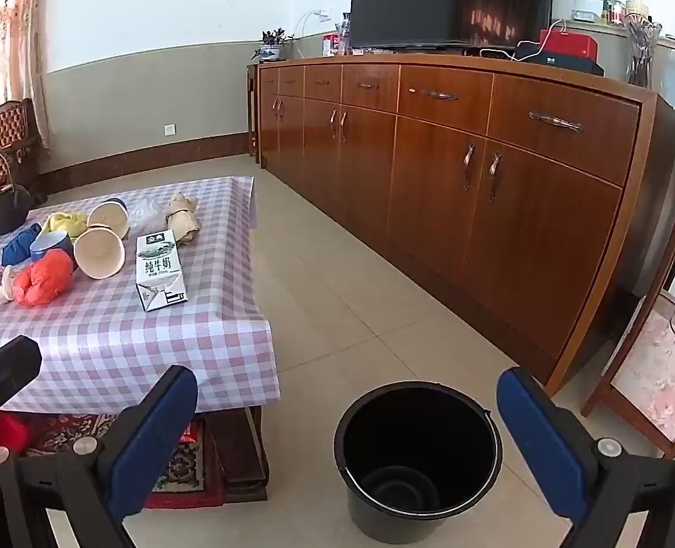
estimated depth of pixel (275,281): 1.25 m
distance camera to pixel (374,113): 1.20 m
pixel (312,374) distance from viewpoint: 0.89 m
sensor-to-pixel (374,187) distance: 1.32 m
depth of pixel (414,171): 1.10 m
